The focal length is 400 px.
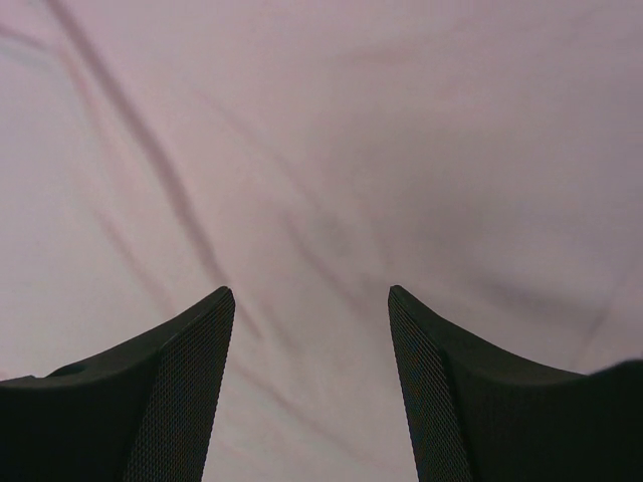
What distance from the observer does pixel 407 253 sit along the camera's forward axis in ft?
0.708

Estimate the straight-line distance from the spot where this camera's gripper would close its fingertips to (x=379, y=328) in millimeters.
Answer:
93

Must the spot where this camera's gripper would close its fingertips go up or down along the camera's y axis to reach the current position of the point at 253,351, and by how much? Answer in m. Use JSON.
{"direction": "down", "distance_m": 0.051}

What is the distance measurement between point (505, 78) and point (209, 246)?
7.52 inches

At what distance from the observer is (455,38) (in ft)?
0.620

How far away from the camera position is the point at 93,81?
0.850ft

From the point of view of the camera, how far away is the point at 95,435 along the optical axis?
0.062m

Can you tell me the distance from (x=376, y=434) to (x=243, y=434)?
95mm

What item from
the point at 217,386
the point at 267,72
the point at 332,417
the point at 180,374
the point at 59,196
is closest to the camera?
the point at 180,374

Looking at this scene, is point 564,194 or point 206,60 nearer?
point 564,194

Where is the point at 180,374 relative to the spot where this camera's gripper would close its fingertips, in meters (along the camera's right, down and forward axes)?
(-0.030, 0.013, -0.053)

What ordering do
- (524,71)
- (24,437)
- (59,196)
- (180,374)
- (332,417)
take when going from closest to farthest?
(24,437)
(180,374)
(524,71)
(332,417)
(59,196)

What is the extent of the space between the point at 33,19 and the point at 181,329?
28.7 centimetres

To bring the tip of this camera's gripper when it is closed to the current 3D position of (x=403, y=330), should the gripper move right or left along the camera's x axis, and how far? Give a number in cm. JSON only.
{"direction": "right", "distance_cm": 3.0}

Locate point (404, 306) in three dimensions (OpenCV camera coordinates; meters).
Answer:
(0.025, 0.020, 0.124)

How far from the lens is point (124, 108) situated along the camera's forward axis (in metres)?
0.256

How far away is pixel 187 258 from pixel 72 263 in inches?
4.12

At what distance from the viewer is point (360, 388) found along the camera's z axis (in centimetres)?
24.0

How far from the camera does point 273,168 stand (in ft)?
0.757

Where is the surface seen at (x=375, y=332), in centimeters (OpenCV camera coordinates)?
(3.0, 5.2, 23.0)

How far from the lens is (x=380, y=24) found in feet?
0.651

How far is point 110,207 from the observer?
275 millimetres

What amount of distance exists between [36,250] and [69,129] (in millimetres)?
103

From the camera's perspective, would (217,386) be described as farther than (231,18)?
No

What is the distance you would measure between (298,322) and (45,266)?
21.3 centimetres

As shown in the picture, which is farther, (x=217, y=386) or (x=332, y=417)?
(x=332, y=417)

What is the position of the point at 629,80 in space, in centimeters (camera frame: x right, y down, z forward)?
(13.3, -7.1, 17.1)
